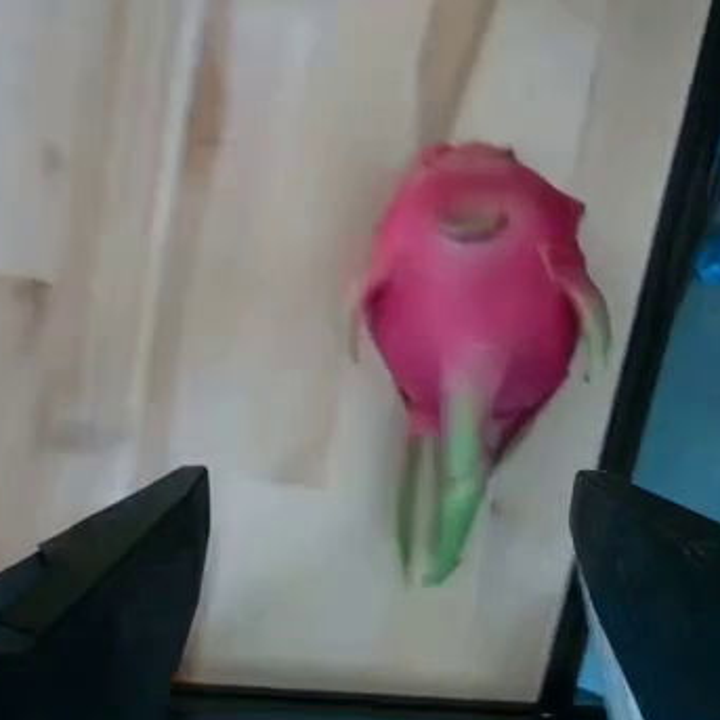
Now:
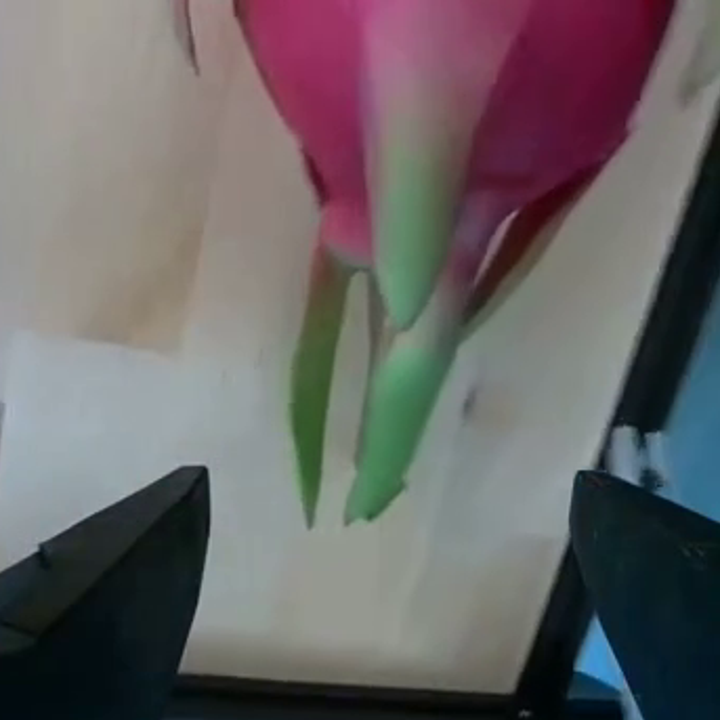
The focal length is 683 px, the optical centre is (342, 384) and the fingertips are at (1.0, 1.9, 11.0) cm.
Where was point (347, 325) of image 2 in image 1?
[422, 466]
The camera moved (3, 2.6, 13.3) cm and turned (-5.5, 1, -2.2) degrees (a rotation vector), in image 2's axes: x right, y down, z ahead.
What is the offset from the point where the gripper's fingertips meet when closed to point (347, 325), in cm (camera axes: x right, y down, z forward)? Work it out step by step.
Match in image 1: (422, 466)
Lens distortion: small
With the camera's turn undone = (422, 466) rotated by (5.5, -1, 2.2) degrees = (407, 403)
Shift in y = 403 - 325 = 78 px
Pixels from centre = 403 - 384 = 19 px
Depth = (focal length × move down - pixels from centre × move ahead) / shift = (683 × 2.6 - 19 × 13.3) / 78 = (1775.8 - 252.7) / 78 = 1523.1 / 78 = 19.5 cm
Right of the camera = (x - centre x) × depth / focal length = (347 - 342) × 19.5 / 683 = 0.1 cm
Down from the camera = (y - centre y) × depth / focal length = (325 - 384) × 19.5 / 683 = -1.7 cm
Offset = (right, down, depth) - fingertips = (0.1, -1.7, 19.5) - (1.0, 1.9, 11.0) = (-0.9, -3.6, 8.5) cm
Is that point where the fingertips would close? no
